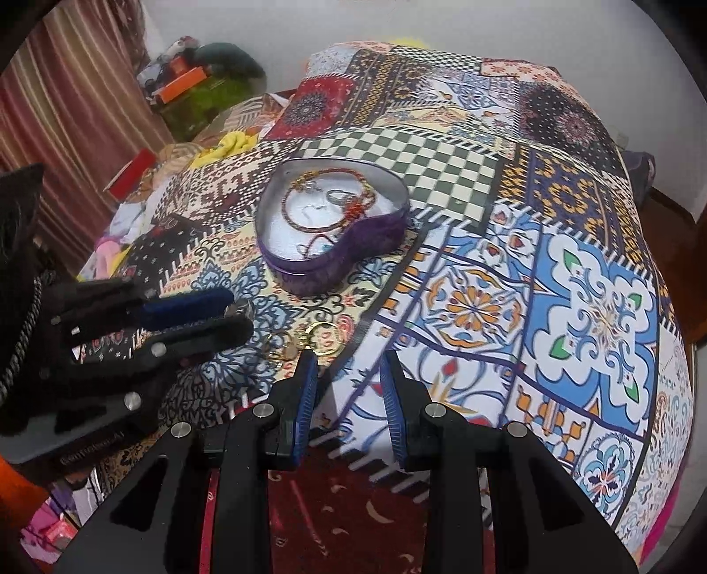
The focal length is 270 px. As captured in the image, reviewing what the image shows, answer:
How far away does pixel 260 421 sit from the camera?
0.07 m

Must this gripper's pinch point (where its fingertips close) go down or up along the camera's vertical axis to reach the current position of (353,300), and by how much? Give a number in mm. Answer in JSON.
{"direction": "up", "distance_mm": 32}

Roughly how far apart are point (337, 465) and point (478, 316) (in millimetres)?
106

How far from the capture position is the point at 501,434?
0.214 feet

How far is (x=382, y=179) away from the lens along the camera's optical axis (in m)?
0.17

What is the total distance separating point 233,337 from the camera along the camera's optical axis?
12.6cm

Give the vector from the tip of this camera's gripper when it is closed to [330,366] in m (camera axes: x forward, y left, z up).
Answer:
(0.005, 0.008, -0.001)

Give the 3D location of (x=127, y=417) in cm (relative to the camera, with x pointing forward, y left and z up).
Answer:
(6.5, 7.6, -4.4)

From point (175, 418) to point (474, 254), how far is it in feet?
0.72

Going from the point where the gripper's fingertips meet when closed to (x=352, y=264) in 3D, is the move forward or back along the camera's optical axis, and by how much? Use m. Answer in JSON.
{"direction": "forward", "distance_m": 0.040}

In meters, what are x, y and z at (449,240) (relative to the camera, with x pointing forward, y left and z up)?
(0.177, -0.072, 0.036)

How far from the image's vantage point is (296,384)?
94mm

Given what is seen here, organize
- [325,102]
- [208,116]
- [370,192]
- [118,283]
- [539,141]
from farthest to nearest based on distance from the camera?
[208,116] → [325,102] → [539,141] → [370,192] → [118,283]

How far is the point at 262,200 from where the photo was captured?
6.67 inches

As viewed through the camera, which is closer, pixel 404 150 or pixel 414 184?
pixel 414 184

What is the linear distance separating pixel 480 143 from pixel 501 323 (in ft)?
0.64

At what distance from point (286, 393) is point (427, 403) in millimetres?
48

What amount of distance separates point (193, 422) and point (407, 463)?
0.13 meters

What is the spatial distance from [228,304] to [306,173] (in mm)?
110

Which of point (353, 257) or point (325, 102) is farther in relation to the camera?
point (325, 102)

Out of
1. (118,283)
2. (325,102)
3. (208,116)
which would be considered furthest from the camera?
(208,116)

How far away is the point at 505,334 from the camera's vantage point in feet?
0.41

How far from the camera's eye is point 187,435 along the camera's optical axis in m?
0.06

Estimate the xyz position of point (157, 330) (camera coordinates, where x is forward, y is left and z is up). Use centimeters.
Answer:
(12.0, 9.9, -2.0)

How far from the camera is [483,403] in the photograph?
0.10m

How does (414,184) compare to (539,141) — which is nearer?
(414,184)

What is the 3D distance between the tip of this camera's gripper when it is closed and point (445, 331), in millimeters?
55
